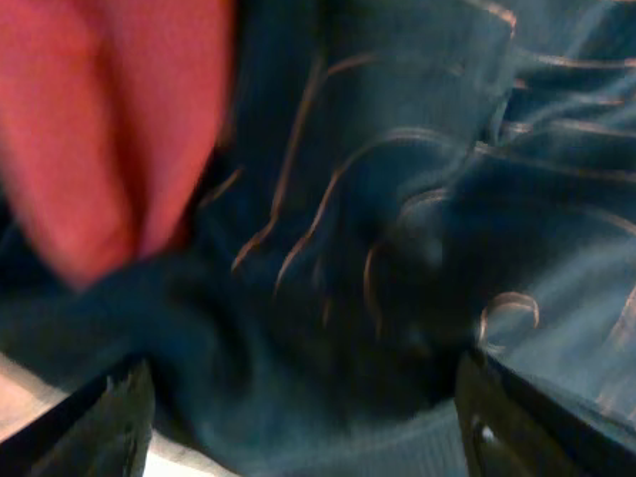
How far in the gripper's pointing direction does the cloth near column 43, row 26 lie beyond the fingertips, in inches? Measured along the approach axis, the fingertips are short of the cloth near column 43, row 26 by 0.7 inches.
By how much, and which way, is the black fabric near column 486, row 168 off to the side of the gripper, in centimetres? The left-right offset of the black fabric near column 486, row 168 with respect to the end effector is 3.8 centimetres to the right.
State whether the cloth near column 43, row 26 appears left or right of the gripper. The cloth near column 43, row 26 is positioned to the gripper's left.
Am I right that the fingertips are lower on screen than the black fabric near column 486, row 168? Yes.
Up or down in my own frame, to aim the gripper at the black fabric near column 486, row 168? To aim directly at the black fabric near column 486, row 168, the end effector must shift, in its own frame, up.
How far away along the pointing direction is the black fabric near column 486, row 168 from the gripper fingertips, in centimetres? Ignoring sideways offset, the black fabric near column 486, row 168 is ahead of the fingertips along the gripper's pointing direction by 1.9 centimetres.
